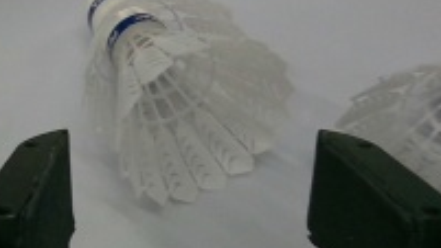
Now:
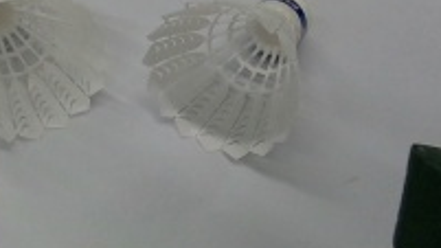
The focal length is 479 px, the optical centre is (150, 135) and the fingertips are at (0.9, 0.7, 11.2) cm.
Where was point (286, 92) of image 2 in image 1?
out of view
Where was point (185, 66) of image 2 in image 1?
[375, 128]
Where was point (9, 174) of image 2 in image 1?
[159, 241]
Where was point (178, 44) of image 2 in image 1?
[373, 103]
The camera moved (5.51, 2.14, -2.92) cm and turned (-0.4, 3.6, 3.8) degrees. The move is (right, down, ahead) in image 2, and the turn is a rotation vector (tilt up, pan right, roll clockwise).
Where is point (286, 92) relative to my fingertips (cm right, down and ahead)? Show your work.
Match in image 1: out of view, so can't triangulate
Depth by eye ≈ 19.4 cm
Right of the camera = (x - centre x) * depth / focal length = (286 - 150) * 19.4 / 479 = 5.5 cm
Down from the camera = (y - centre y) * depth / focal length = (92 - 135) * 19.4 / 479 = -1.7 cm
From the fingertips = (right, down, depth) - fingertips = (5.5, -1.7, 19.4) - (0.9, 0.7, 11.2) = (4.6, -2.4, 8.2) cm
Would the fingertips close on that exact spot? no
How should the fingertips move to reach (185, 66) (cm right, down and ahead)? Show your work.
Match in image 1: (375, 128)
Lens distortion: small
With the camera's turn undone = (375, 128) rotated by (0.4, -3.6, -3.8) degrees = (338, 111)
Shift in x = 338 - 185 = 153 px
Pixels from centre = 338 - 150 = 188 px
Depth = (focal length * move right - pixels from centre * move ahead) / shift = (479 * 5.51 - 188 * (-2.92)) / 153 = (2639.29 - (-548.96)) / 153 = 3188.25 / 153 = 20.8 cm
Right of the camera = (x - centre x) * depth / focal length = (185 - 150) * 20.8 / 479 = 1.5 cm
Down from the camera = (y - centre y) * depth / focal length = (66 - 135) * 20.8 / 479 = -3.0 cm
From the fingertips = (right, down, depth) - fingertips = (1.5, -3.0, 20.8) - (0.9, 0.7, 11.2) = (0.6, -3.7, 9.6) cm
Would the fingertips close on that exact spot? no
